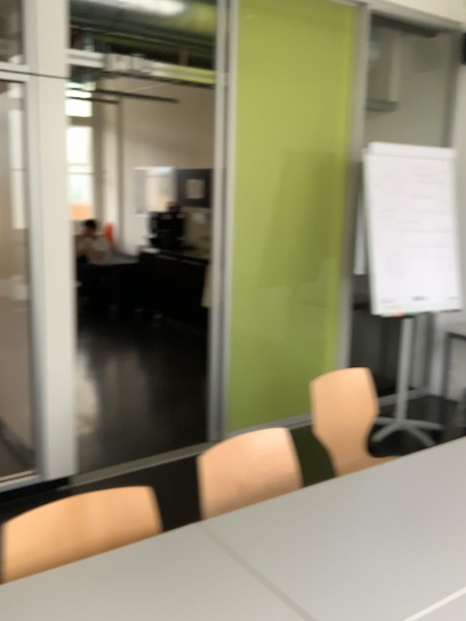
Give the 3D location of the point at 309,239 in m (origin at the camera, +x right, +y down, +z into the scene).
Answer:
(0.52, -0.48, 4.29)

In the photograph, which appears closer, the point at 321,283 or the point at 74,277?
the point at 74,277

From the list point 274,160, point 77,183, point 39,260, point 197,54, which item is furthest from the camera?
point 197,54

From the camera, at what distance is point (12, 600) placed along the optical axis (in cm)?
139

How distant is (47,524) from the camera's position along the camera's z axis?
1.62 m

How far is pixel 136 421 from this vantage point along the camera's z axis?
442cm

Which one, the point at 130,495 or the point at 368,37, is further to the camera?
the point at 368,37

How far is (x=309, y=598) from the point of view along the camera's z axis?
1.42 metres

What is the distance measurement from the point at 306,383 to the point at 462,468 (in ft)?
7.93

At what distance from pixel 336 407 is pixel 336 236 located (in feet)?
6.01

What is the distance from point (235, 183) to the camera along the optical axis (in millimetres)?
3876

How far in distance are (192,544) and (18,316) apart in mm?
2998

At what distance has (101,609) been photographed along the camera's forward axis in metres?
1.38

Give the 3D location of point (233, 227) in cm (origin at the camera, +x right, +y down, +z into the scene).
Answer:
(0, -51, 393)

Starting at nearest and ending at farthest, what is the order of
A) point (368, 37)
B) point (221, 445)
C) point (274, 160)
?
point (221, 445), point (274, 160), point (368, 37)

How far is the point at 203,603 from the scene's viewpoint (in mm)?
1397

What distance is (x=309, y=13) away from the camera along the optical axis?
3.96 meters

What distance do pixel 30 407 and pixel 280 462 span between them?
2260 millimetres

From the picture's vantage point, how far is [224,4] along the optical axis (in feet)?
12.1

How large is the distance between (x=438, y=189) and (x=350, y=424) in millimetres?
1988

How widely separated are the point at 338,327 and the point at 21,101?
8.44 ft

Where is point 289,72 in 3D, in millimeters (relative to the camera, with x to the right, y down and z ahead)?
(351, -1493, 3945)

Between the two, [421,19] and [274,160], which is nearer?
[274,160]
